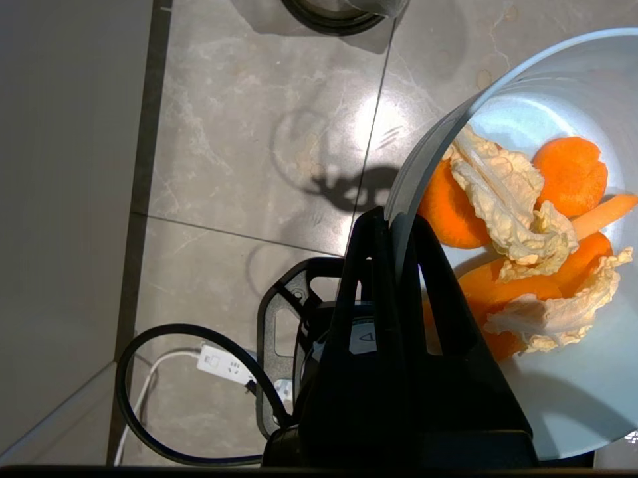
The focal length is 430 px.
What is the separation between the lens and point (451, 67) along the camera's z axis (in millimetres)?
721

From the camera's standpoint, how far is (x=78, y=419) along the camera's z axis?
2.210 ft

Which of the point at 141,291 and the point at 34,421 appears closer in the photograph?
the point at 34,421

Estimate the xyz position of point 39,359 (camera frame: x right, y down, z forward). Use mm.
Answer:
(-347, 151, 558)

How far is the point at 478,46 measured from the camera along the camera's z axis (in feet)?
2.330

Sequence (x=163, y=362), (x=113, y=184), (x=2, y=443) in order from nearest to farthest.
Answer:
(x=2, y=443) < (x=113, y=184) < (x=163, y=362)

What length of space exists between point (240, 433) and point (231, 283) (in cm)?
32.5

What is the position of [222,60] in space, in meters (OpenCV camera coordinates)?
(-0.162, -0.305, 0.749)

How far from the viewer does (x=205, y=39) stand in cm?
74.4

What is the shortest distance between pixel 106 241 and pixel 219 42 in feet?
1.233

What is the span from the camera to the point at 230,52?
74.5cm

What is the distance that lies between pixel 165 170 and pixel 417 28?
504 millimetres

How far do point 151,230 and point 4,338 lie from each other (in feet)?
1.155

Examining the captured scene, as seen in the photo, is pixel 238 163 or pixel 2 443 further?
pixel 238 163

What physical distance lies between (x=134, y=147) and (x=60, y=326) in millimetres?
280

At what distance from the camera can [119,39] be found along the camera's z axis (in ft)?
1.920

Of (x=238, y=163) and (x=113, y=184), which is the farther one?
(x=238, y=163)

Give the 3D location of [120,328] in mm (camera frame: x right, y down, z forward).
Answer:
(-375, 172, 843)

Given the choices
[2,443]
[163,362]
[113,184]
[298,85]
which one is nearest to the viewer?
[2,443]

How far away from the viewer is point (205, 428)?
35.27 inches

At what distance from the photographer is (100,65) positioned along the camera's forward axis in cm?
55.9

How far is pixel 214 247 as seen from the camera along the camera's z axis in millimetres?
815

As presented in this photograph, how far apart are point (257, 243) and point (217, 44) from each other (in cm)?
34.9
